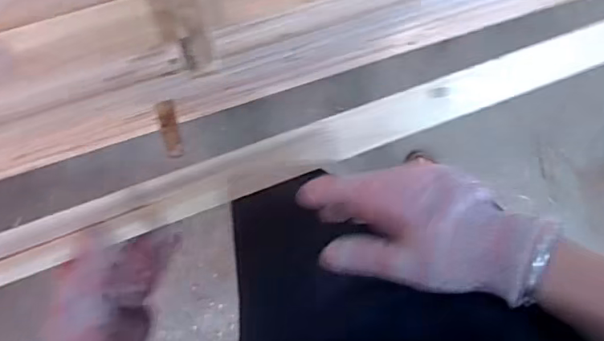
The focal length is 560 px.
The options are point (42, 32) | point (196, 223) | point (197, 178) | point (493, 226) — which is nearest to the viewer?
point (493, 226)

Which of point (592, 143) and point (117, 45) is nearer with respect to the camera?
point (117, 45)

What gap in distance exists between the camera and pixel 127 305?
46.6 cm

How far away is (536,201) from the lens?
134.8cm

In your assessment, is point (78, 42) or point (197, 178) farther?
point (197, 178)

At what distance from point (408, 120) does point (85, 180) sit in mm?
852

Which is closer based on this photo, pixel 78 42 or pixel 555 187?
pixel 78 42

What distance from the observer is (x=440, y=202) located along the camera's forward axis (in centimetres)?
36.3

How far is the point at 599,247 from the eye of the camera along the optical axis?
4.463 feet

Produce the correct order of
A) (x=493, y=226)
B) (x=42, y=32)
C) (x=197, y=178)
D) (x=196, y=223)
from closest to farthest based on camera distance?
1. (x=493, y=226)
2. (x=42, y=32)
3. (x=197, y=178)
4. (x=196, y=223)

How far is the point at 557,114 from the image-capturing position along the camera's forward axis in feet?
4.41

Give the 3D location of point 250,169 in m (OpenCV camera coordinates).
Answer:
(-0.044, -0.001, 0.482)

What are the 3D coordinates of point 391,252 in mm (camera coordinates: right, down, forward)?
(60, 55, 371)

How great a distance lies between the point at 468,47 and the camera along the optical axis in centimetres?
131.9

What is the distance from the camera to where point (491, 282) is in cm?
35.2

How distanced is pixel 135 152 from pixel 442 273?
88.5cm

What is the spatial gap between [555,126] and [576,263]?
110.4 centimetres

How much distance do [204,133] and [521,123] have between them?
751mm

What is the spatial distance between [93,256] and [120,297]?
43mm

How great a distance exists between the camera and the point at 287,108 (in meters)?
1.22

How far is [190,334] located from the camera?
1248mm

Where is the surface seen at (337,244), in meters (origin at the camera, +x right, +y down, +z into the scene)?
(0.025, 0.052, 0.389)

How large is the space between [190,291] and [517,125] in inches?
33.77
